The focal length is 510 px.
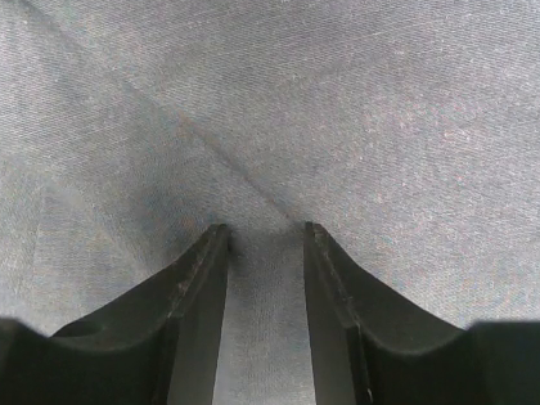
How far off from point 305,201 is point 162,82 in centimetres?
5.1

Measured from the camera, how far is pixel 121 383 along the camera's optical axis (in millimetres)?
50

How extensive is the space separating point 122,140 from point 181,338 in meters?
0.071

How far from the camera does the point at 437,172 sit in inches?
5.51

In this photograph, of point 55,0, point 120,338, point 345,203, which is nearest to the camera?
point 120,338

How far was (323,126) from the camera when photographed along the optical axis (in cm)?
13.6

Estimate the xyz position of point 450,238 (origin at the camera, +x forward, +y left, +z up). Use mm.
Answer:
(147, -52, -10)

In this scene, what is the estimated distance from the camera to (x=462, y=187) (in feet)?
0.463

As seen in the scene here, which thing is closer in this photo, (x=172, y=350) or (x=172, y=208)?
(x=172, y=350)

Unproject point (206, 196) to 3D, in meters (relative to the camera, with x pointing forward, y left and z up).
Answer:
(0.142, 0.018, 0.002)

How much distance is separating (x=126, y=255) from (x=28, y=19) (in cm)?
7.0

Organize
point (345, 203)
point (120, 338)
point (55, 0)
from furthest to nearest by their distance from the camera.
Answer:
point (345, 203), point (55, 0), point (120, 338)

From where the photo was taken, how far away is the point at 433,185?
0.141 meters

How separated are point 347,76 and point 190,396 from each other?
3.39 inches

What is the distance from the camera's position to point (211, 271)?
113mm

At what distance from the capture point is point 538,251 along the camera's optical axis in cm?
14.7

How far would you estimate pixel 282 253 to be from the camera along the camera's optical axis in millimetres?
150

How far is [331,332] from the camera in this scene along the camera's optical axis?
0.284ft

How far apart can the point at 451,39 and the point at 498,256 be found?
0.211 feet

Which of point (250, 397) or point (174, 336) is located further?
point (250, 397)

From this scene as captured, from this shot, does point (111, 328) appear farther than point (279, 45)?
No

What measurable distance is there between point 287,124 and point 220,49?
26 millimetres

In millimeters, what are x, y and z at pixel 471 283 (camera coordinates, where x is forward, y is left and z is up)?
(151, -60, -24)
